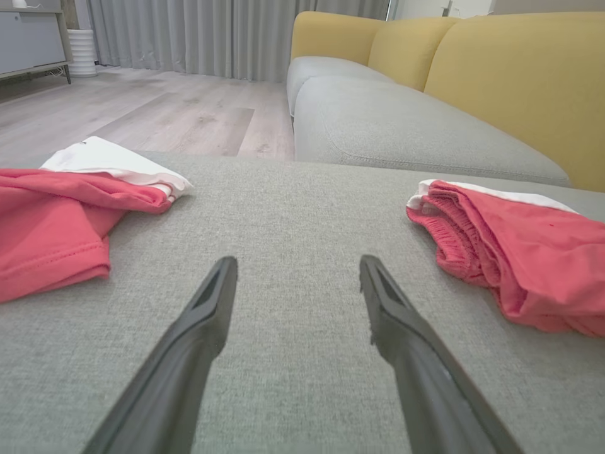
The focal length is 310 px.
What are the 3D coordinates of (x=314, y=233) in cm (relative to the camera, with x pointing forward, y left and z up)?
(25.3, -1.0, -0.6)

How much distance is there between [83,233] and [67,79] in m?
3.199

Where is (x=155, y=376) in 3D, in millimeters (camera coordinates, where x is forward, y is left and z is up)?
(61, 30, -31)

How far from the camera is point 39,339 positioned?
0.153 m

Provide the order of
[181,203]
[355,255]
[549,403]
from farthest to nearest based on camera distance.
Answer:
[181,203], [355,255], [549,403]

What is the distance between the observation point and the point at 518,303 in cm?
18.1

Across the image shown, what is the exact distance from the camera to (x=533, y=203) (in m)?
0.273

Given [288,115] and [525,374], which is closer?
[525,374]

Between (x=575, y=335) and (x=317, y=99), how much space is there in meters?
0.977

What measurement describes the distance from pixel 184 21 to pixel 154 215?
3.711 metres

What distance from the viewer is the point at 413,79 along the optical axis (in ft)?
5.343

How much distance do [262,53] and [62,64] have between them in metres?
1.849

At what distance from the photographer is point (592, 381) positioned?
0.168 m

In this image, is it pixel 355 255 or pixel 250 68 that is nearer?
pixel 355 255

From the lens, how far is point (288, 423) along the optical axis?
136mm

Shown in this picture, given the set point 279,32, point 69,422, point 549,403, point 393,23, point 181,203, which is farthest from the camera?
point 279,32

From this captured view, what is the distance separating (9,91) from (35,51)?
0.326m

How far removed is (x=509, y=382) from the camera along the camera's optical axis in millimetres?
163

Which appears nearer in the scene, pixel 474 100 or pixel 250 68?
pixel 474 100

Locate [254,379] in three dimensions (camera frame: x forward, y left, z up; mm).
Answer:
(150, 24, -76)

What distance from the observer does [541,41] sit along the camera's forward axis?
858mm

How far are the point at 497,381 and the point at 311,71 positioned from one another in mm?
1790

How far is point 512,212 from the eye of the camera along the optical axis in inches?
9.53
